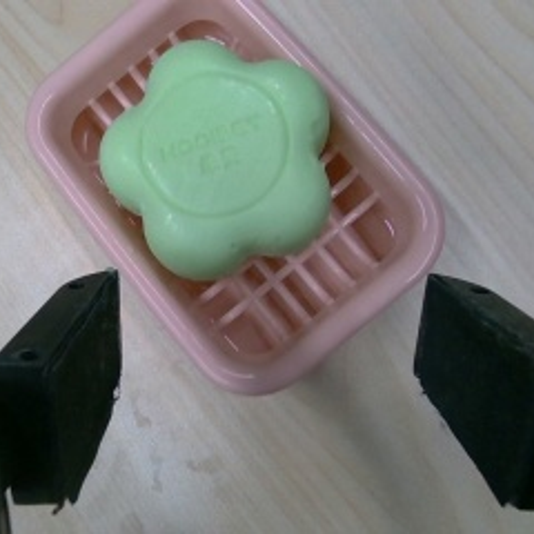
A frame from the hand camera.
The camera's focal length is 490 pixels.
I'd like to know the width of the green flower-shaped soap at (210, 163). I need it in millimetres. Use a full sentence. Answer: The physical width of the green flower-shaped soap at (210, 163) comes out to 59 mm.
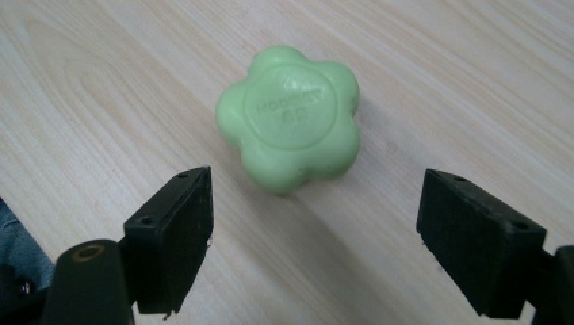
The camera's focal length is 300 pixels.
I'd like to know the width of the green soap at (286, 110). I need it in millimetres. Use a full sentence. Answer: The physical width of the green soap at (286, 110) comes out to 62 mm.
